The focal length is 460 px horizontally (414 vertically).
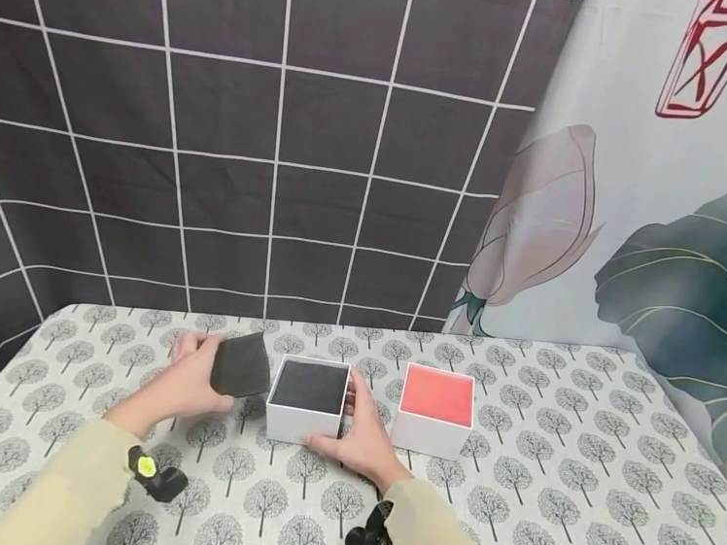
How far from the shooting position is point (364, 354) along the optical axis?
0.733 metres

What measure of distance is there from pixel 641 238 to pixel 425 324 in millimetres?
362

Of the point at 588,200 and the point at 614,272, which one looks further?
the point at 614,272

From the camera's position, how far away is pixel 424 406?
560 mm

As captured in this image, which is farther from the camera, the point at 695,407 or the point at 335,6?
the point at 695,407

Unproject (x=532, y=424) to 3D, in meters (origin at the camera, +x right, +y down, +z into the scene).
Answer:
(0.242, 0.243, 0.655)

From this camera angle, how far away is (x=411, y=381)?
1.920 ft

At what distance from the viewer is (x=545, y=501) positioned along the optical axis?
0.559 meters

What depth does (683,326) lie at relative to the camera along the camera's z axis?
2.434ft

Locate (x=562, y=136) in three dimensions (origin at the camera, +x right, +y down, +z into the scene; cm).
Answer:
(24.9, -18.9, 58.6)

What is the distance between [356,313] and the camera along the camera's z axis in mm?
761

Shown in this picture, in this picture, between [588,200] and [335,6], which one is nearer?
[335,6]

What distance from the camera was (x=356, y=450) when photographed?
1.739 feet

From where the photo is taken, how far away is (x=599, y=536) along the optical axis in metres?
0.531

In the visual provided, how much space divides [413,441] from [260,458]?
19.4cm

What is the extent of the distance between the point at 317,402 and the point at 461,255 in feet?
1.030

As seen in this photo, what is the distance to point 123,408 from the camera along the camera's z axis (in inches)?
16.64

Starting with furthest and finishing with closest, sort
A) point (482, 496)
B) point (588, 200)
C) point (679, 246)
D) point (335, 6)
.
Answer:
1. point (679, 246)
2. point (588, 200)
3. point (482, 496)
4. point (335, 6)

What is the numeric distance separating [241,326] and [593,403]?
566 mm

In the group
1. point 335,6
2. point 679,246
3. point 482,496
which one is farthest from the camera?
point 679,246

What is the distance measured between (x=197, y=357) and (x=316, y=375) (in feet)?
0.546

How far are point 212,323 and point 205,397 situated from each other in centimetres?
27.9

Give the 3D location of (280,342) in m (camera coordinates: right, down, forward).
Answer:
(-0.134, 0.126, 0.732)
